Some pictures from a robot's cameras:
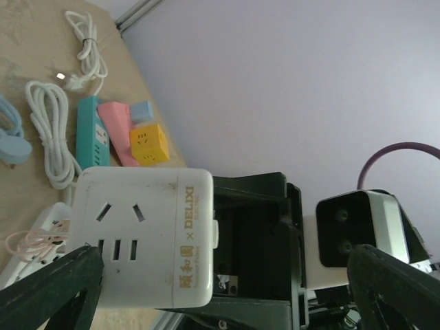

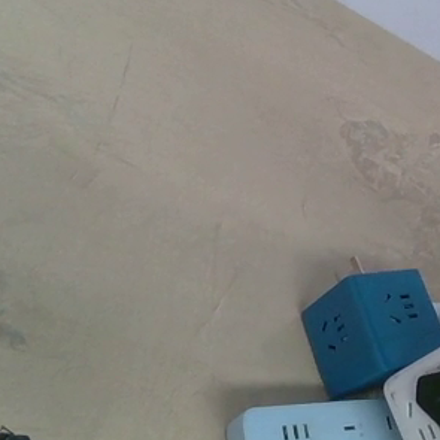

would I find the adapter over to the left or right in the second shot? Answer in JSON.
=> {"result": "right"}
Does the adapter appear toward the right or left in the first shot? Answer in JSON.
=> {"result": "left"}
